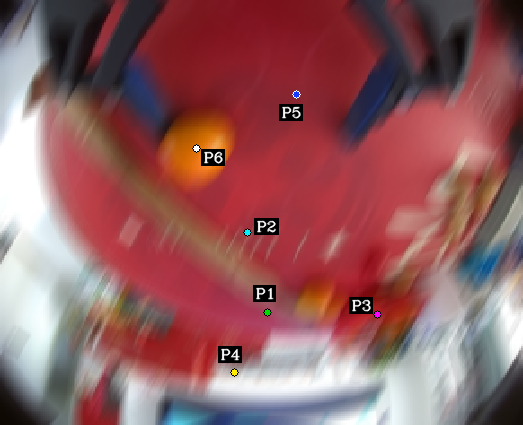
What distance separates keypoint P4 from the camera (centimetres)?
107.6 centimetres
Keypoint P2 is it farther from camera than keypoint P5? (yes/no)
Yes
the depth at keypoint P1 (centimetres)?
26.4 centimetres
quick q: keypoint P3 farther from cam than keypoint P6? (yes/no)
Yes
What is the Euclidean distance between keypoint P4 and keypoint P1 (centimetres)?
137.1 centimetres
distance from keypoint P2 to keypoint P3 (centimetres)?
20.3 centimetres
